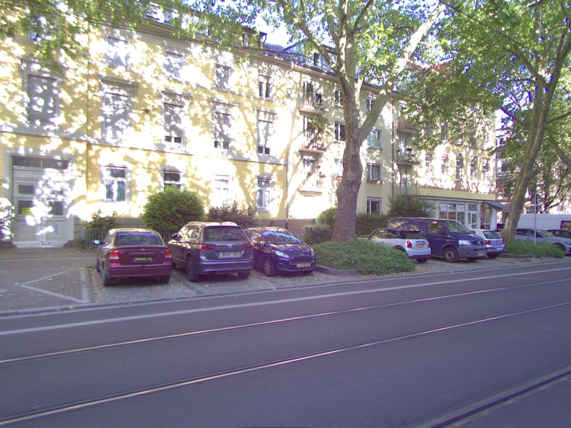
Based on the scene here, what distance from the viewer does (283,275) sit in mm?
10912

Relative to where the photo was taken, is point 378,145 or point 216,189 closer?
point 216,189

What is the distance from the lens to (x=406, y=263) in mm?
12848

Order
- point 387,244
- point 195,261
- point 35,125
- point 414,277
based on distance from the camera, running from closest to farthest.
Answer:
point 195,261
point 414,277
point 387,244
point 35,125

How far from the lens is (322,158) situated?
2683 cm

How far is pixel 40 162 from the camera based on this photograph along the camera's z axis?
62.5 feet

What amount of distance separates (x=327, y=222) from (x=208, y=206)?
7.70m

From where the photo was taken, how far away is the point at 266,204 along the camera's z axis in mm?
24427

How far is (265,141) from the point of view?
24469 millimetres

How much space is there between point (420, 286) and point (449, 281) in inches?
47.2

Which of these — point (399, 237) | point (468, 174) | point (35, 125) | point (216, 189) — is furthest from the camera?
point (468, 174)

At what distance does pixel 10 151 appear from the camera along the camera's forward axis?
1615 centimetres

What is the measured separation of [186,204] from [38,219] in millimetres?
7194

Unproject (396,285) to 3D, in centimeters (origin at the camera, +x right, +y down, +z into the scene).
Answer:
(280, 175, 896)

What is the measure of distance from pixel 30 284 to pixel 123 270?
2.33 m

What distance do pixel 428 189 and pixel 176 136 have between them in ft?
76.3

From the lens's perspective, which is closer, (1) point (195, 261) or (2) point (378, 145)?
(1) point (195, 261)

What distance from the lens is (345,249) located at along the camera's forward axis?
41.6ft

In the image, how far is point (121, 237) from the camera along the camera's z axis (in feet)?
30.1

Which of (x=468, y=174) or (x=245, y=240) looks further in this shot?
(x=468, y=174)

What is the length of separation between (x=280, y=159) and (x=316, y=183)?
3.49 m

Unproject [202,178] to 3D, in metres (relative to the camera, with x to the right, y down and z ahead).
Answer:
(-5.17, -2.15, 21.82)

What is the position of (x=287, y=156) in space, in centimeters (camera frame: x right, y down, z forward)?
(12, -395, 2518)
